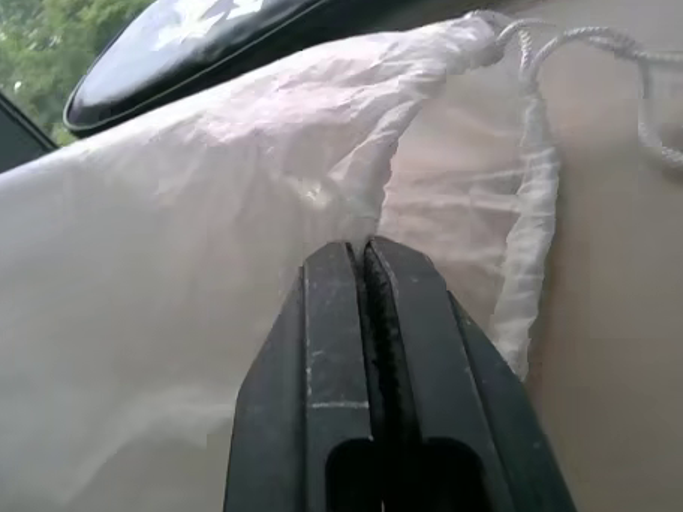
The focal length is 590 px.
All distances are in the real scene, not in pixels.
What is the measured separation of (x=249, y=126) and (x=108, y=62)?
30.5cm

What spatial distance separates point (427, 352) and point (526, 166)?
102mm

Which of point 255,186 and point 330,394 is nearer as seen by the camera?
point 330,394

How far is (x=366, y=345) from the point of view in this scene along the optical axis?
0.074 m

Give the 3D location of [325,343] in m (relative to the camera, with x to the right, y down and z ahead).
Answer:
(-0.002, 0.010, 0.070)

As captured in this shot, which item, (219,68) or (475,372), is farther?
(219,68)

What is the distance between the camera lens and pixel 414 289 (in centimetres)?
7.8

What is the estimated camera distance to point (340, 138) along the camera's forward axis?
0.361ft

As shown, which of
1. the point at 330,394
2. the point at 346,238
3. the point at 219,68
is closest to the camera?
the point at 330,394

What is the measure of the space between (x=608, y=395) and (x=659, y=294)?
26 mm

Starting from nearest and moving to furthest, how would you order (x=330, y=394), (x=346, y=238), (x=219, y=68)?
(x=330, y=394), (x=346, y=238), (x=219, y=68)

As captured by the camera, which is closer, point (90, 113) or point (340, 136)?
point (340, 136)

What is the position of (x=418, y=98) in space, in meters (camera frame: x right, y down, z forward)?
(0.014, -0.030, 0.110)

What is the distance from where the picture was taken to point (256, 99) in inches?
4.98

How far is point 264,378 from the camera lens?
0.068 meters

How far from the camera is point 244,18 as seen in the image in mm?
299

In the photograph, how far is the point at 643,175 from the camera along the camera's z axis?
0.154m

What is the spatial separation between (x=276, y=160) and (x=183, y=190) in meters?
0.026

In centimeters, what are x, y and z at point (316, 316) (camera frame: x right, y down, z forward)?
(-0.3, 0.7, 7.4)

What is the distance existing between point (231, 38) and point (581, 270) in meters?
0.222

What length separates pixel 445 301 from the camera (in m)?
0.077

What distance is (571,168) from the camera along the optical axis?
16.3cm

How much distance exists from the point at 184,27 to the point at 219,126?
0.823 feet
